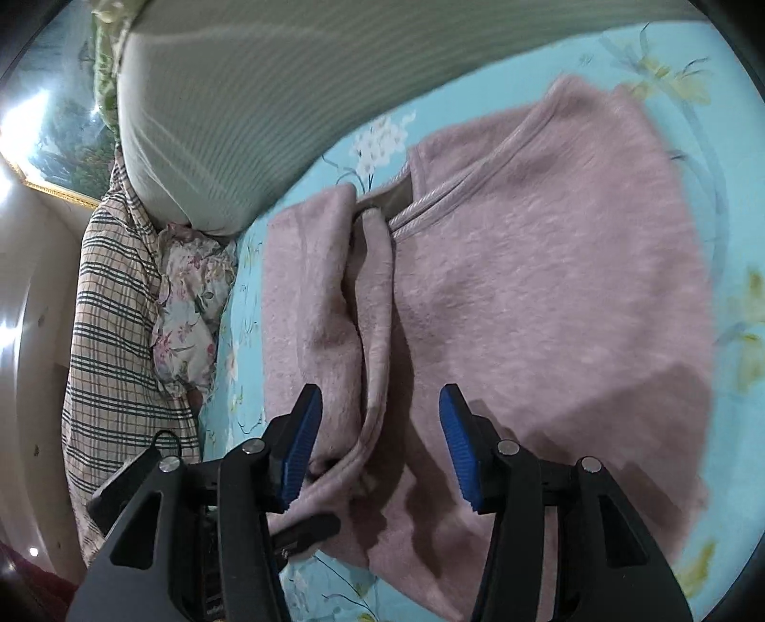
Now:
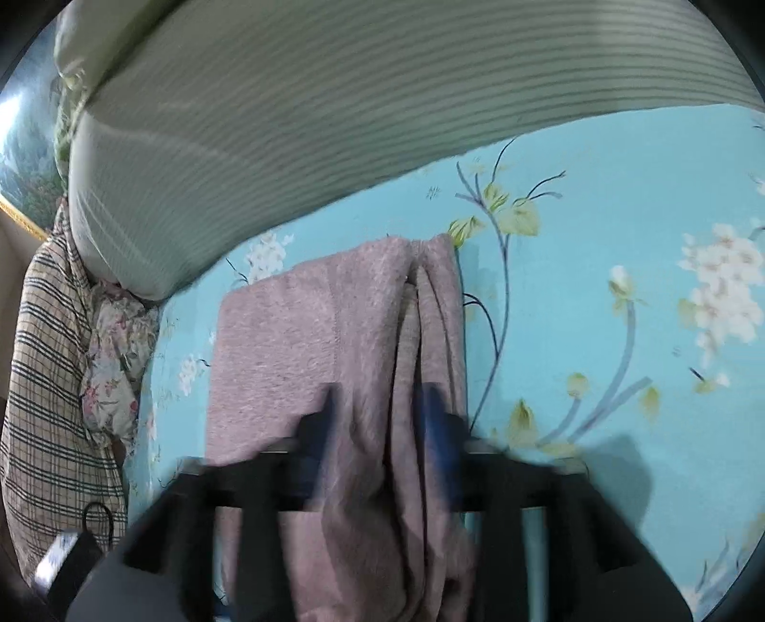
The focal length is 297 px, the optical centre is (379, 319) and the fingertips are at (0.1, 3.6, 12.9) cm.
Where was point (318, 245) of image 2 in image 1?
[451, 115]
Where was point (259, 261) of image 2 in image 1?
[371, 149]
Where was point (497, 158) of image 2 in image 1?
[639, 37]
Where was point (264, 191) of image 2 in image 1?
[371, 70]
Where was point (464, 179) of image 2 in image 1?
[613, 52]
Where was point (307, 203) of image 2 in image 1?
[428, 80]
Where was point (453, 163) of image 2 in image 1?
[594, 39]
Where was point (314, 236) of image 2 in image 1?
[444, 107]
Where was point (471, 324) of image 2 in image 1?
[683, 179]
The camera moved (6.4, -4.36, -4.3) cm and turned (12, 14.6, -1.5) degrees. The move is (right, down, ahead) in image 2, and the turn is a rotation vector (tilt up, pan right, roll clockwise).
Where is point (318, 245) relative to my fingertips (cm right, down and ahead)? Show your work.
In image 1: (451, 115)
Lens distortion: too large to triangulate
Estimated depth ≈ 25.5 cm
Right of the camera ≈ -5.5 cm
Down from the camera ≈ -6.6 cm
From the fingertips = (right, down, depth) - fingertips = (-5.5, -6.6, 25.5) - (0.1, 3.6, 12.9) = (-5.6, -10.2, 12.6) cm
Between the fingers? no
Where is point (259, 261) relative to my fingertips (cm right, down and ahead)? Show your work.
In image 1: (371, 149)
Lens distortion: too large to triangulate
Estimated depth ≈ 31.0 cm
Right of the camera ≈ -13.5 cm
Down from the camera ≈ -6.5 cm
From the fingertips = (right, down, depth) - fingertips = (-13.5, -6.5, 31.0) - (0.1, 3.6, 12.9) = (-13.6, -10.1, 18.1) cm
Between the fingers? no
